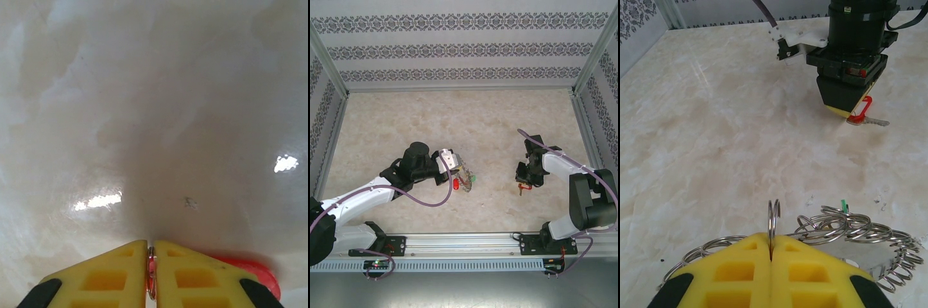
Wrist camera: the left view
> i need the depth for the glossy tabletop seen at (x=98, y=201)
About 9cm.
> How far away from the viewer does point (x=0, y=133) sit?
9cm or so.
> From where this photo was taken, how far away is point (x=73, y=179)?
9cm.
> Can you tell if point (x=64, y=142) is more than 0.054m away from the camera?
Yes
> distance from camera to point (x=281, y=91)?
7cm, roughly.
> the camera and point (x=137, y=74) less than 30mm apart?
No
